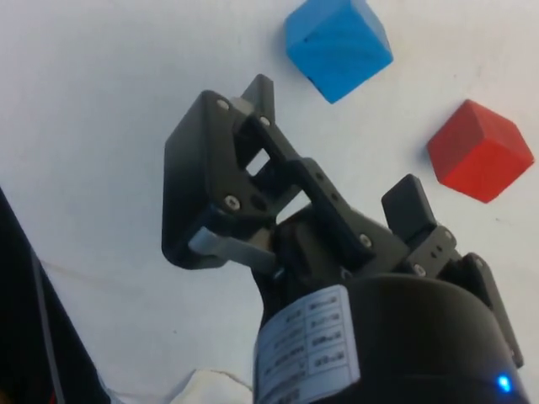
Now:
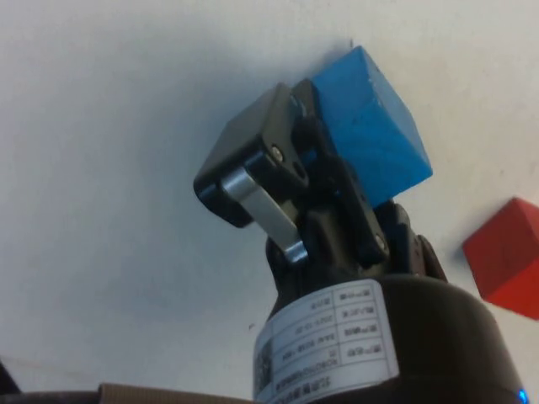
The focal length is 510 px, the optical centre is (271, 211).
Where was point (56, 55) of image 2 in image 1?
out of view
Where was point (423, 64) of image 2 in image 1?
out of view
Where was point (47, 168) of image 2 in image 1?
[84, 78]
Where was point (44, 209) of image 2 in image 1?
[80, 117]
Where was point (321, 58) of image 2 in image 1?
out of view
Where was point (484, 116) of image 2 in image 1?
[438, 26]
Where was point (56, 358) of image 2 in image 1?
[86, 262]
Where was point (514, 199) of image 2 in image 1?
[467, 101]
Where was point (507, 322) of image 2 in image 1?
[469, 220]
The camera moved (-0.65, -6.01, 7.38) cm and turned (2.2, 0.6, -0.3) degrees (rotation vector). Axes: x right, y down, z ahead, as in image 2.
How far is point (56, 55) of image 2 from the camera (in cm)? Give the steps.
Same point in image 1: out of view, so can't triangulate
Depth ≈ 26.8 cm
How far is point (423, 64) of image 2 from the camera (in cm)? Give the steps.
Same point in image 1: out of view, so can't triangulate
Depth ≈ 26.5 cm
